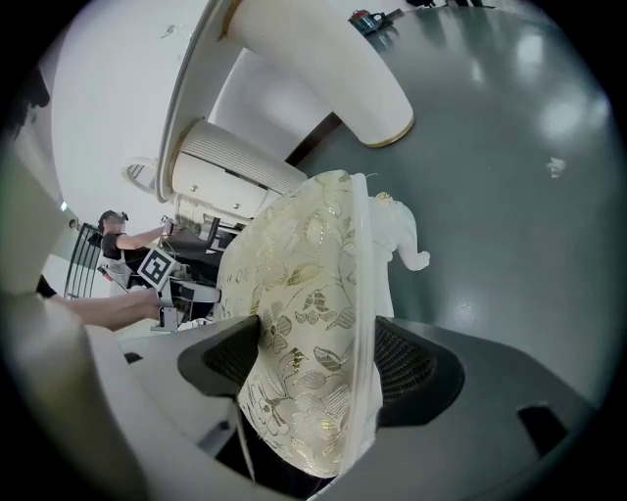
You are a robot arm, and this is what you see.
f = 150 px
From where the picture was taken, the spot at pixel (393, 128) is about 0.438 m away.
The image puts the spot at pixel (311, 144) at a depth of 0.949 m.
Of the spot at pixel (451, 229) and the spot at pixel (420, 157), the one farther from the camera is the spot at pixel (420, 157).
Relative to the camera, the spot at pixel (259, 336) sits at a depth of 0.091 m.
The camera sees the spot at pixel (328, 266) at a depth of 0.084 m.
